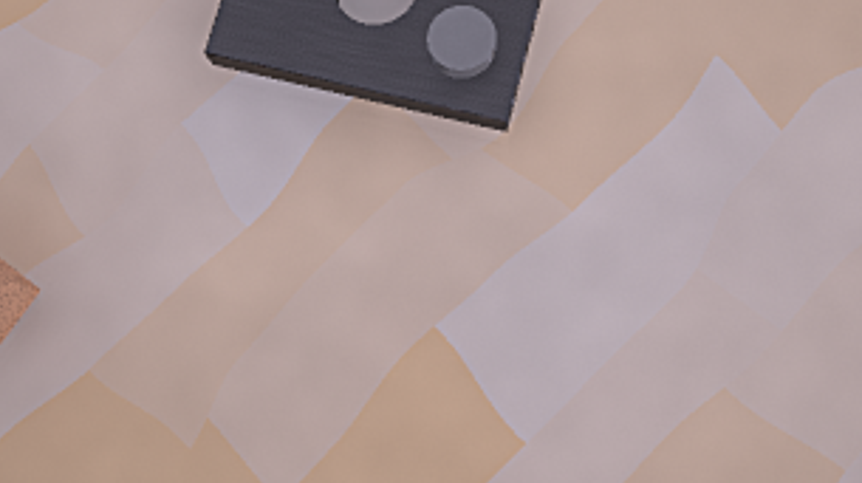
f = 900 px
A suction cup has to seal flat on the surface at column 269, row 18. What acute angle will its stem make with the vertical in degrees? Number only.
0
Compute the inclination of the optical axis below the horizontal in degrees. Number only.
80
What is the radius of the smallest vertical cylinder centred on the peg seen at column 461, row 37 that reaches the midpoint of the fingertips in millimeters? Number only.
143
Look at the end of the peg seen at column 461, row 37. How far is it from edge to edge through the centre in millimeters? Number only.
22
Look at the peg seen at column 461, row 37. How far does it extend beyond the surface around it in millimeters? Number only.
7
